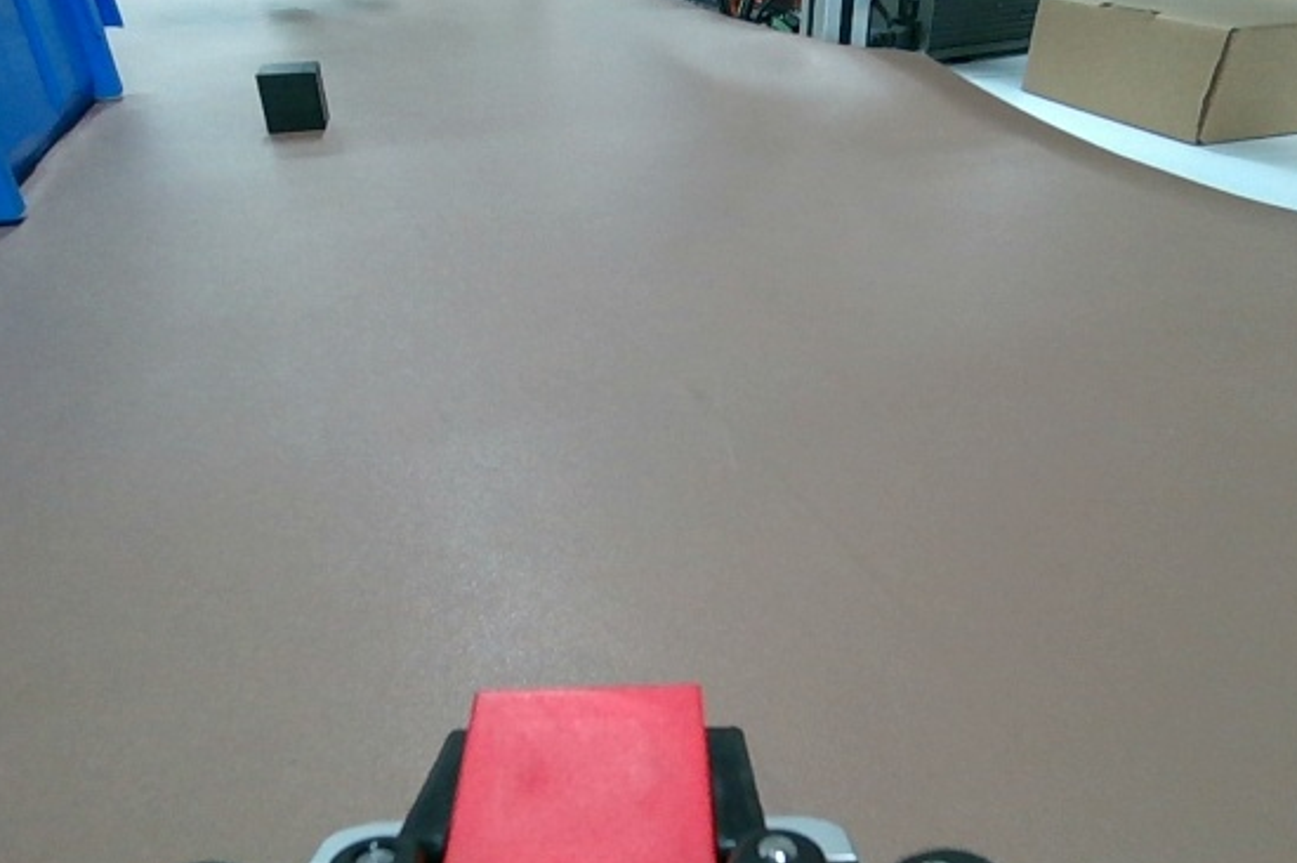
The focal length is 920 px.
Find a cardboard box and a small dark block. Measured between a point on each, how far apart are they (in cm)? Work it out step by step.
Cardboard box: pixel (1220, 62), depth ≈ 52.7 cm
Small dark block: pixel (291, 88), depth ≈ 55.4 cm
Offset in the image plane ≈ 55.2 cm
Depth offset = 55.4 − 52.7 = 2.7 cm
Distance = √(offset in the image plane² + depth offset²) = √(55.2² + 2.7²) = 55.3 cm
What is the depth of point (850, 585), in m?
0.21
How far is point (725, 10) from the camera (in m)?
0.97
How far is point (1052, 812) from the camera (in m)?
0.16
